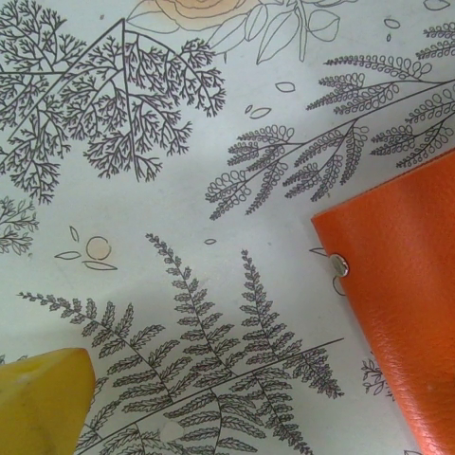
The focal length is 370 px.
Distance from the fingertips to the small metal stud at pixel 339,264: 3 cm.
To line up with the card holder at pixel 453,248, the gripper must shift right.
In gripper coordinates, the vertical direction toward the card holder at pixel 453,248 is up.
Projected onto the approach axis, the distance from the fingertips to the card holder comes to 1 cm.
